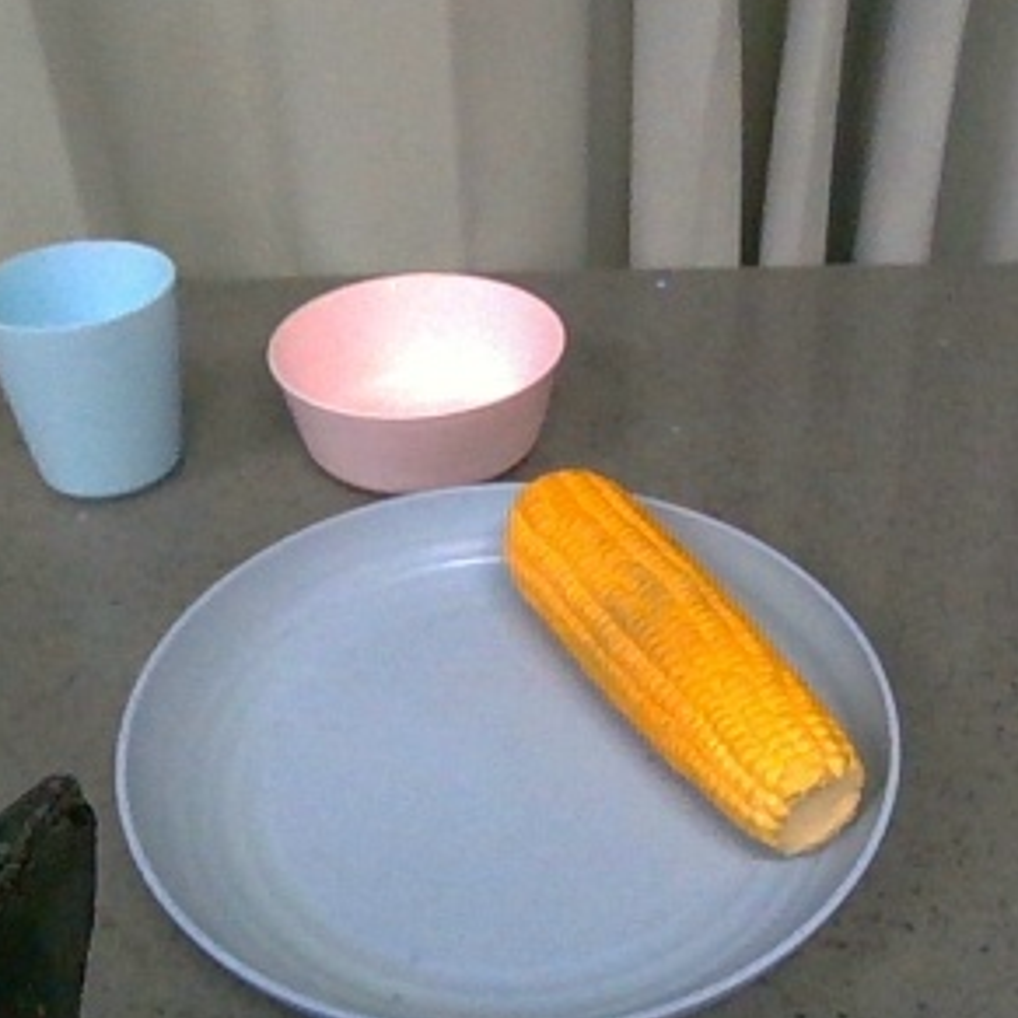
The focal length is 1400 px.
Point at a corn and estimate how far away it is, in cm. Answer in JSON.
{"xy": [683, 655], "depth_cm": 40.5}
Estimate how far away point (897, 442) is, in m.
0.599
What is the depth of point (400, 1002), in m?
0.356
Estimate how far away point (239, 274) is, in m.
0.761
